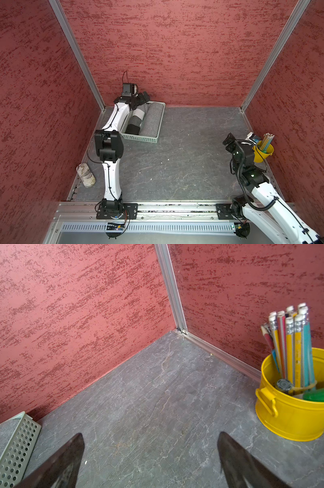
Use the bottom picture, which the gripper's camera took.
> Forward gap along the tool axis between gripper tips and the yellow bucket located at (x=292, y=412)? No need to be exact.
0.08 meters
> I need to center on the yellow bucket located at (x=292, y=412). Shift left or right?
right
